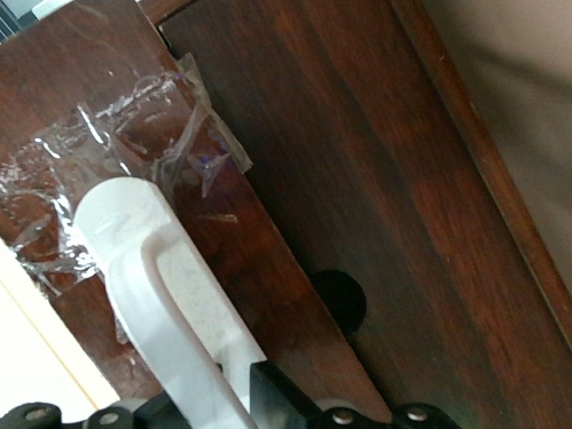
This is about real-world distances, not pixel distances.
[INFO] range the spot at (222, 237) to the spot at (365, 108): 0.099 m.
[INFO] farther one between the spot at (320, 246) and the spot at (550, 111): The spot at (320, 246).
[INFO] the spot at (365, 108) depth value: 0.222 m.
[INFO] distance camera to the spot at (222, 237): 0.180 m.
